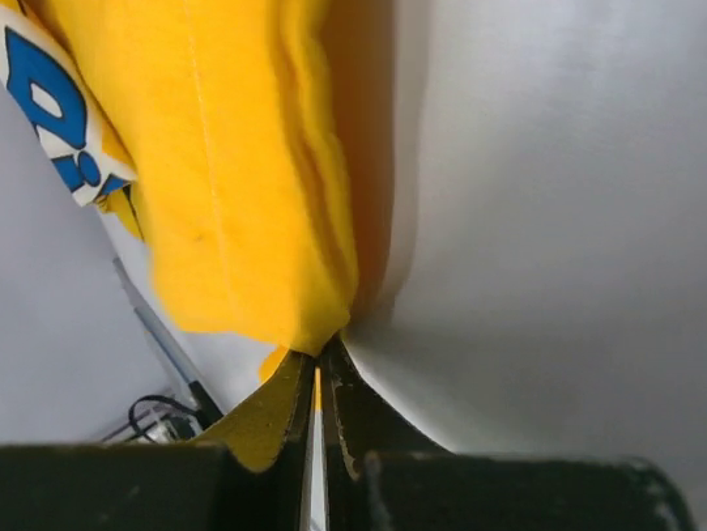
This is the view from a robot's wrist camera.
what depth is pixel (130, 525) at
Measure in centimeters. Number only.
3.0
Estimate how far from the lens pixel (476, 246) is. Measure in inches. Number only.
3.2
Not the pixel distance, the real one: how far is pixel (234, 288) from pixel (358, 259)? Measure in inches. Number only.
1.7
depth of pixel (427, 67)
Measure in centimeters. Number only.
7.3
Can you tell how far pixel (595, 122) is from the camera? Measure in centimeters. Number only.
5.6
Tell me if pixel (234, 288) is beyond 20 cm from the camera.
No
